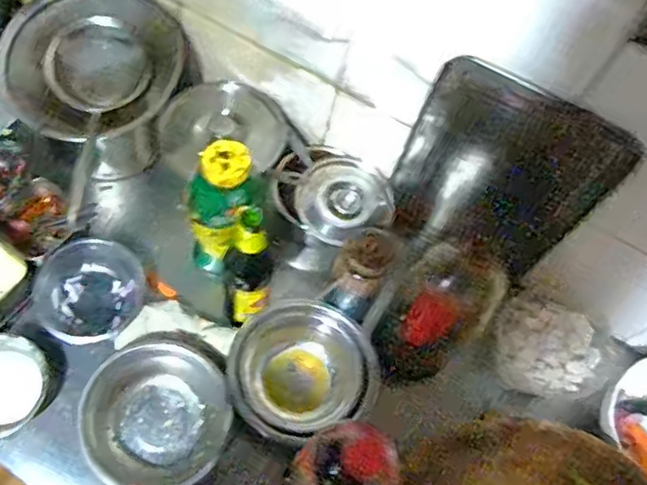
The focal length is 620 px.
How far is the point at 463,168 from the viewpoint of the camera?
90.3 centimetres

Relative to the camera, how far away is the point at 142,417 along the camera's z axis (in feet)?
2.55

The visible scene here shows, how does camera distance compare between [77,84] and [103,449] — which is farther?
[77,84]

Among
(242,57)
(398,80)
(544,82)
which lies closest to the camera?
(544,82)

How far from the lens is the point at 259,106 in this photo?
0.86 m

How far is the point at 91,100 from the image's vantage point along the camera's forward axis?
2.840 feet

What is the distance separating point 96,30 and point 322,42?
33.6 cm

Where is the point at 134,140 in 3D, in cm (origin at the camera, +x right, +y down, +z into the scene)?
(-29.5, -15.5, 92.9)

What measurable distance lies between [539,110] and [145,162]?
1.847 feet

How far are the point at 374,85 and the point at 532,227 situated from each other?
0.872ft

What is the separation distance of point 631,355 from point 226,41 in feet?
2.18

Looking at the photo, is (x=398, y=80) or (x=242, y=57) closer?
(x=398, y=80)

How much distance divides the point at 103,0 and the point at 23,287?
0.43 m

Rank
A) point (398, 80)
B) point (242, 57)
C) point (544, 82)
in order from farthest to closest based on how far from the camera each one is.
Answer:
1. point (242, 57)
2. point (398, 80)
3. point (544, 82)

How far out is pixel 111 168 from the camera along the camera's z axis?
93.0 cm

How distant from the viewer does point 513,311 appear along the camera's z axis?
848 mm

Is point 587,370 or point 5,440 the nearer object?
point 5,440

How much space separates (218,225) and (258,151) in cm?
16.4

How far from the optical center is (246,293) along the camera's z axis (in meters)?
0.76

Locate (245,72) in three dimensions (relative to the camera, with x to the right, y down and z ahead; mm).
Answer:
(-112, -229, 849)

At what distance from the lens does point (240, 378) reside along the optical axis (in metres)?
0.76

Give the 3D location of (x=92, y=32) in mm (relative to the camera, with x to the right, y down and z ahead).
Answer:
(-334, -299, 870)

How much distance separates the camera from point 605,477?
28.26 inches
